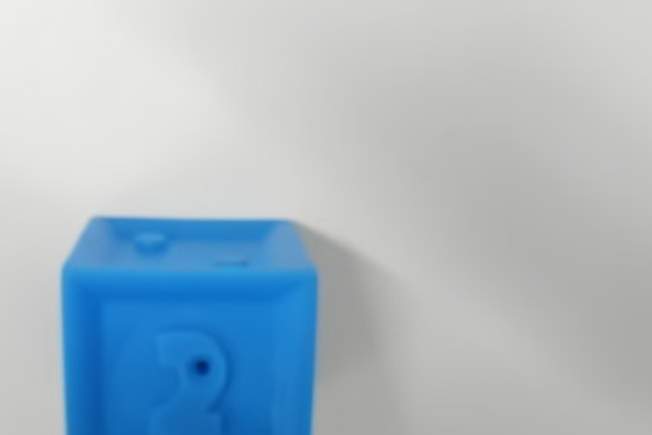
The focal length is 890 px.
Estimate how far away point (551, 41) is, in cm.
22.0
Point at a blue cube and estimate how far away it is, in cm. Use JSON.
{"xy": [188, 316], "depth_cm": 19.1}
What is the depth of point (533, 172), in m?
0.229
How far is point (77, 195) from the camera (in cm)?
23.0
